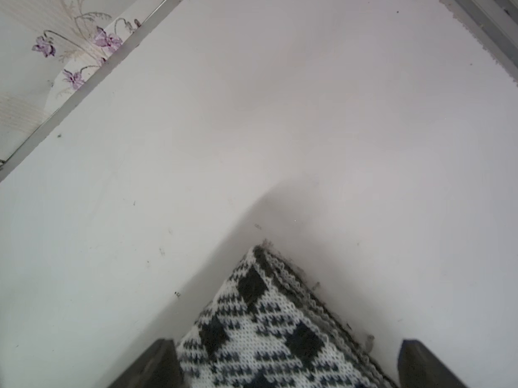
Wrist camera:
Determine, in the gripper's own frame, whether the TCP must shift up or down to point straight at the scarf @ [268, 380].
down
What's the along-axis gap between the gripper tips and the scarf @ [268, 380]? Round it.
0.04 meters
